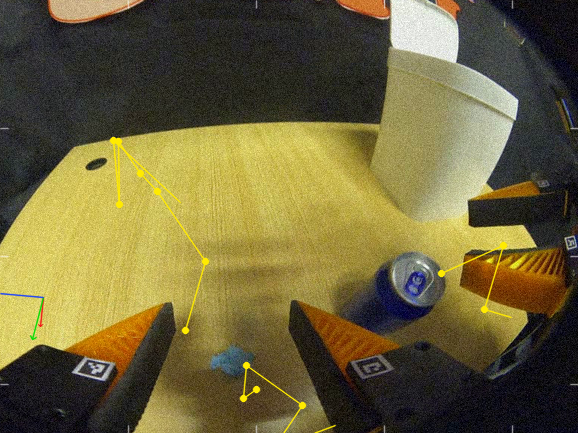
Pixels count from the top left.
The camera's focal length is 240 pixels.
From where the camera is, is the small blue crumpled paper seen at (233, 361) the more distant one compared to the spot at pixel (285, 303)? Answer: nope
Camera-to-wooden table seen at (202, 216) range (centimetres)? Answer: 27 centimeters
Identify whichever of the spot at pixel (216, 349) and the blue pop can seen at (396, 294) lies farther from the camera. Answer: the spot at pixel (216, 349)
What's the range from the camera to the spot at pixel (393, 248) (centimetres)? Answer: 28 centimeters
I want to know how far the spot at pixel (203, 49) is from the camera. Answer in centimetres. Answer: 31 centimeters
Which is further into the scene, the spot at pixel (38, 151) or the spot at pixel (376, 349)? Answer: the spot at pixel (38, 151)
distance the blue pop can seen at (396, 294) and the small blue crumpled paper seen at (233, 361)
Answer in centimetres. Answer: 14 centimeters
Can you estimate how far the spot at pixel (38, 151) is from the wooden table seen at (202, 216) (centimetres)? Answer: 48 centimeters
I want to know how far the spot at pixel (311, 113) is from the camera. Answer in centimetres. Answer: 50 centimeters
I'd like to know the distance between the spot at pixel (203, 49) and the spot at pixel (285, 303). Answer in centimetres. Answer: 46 centimeters
